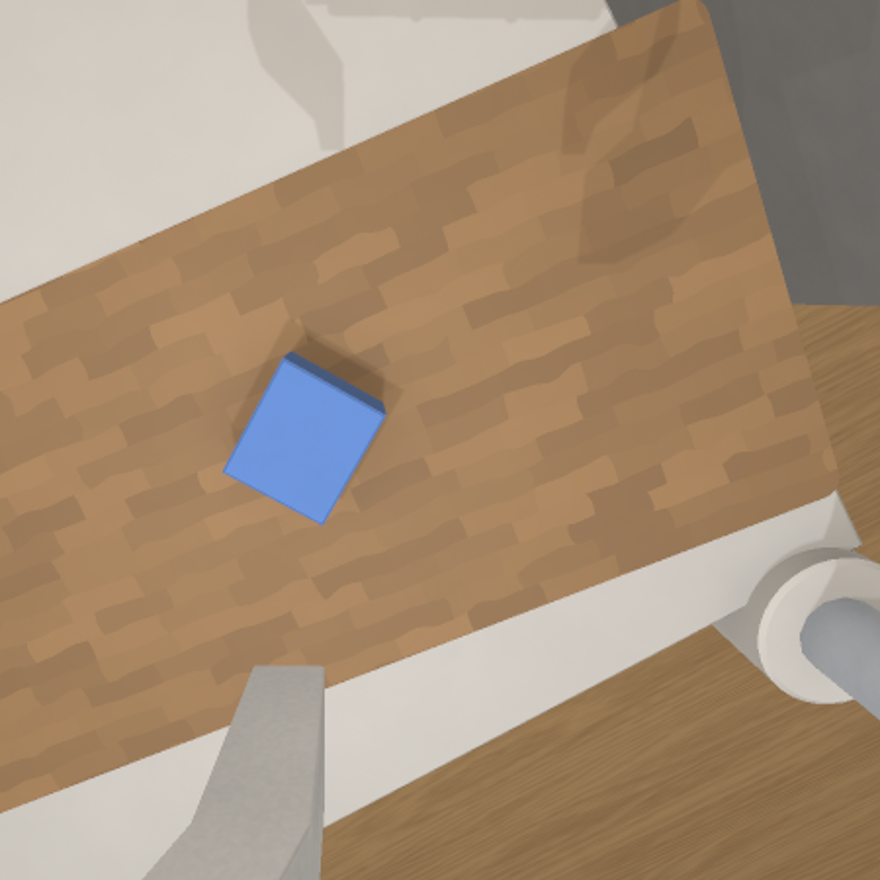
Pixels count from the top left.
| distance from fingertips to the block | 29 centimetres |
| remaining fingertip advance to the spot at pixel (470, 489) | 32 centimetres |
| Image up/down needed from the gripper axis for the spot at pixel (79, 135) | Up |
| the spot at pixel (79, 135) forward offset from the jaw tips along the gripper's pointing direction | 33 centimetres |
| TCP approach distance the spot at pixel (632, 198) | 33 centimetres |
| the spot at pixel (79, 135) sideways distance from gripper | 18 centimetres to the left |
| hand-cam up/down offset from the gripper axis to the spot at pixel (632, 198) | 9 centimetres up |
